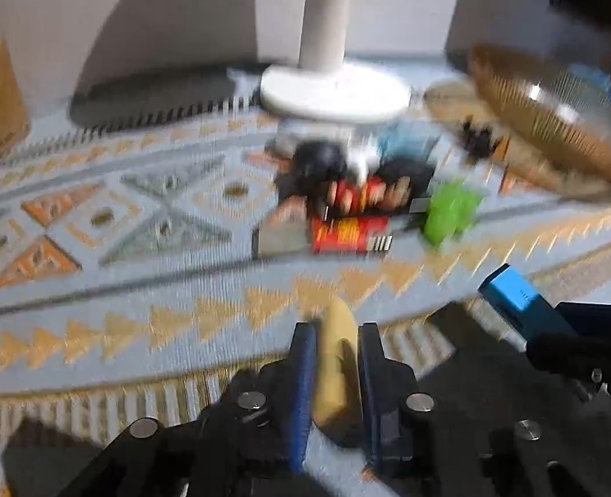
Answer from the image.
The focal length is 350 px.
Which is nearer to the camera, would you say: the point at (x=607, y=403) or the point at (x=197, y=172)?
point at (x=607, y=403)
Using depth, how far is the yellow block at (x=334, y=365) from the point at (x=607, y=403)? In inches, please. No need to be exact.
7
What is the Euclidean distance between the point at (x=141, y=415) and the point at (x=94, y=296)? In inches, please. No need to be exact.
3
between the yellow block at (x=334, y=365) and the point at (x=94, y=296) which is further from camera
point at (x=94, y=296)
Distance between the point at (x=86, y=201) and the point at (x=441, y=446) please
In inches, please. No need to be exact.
11
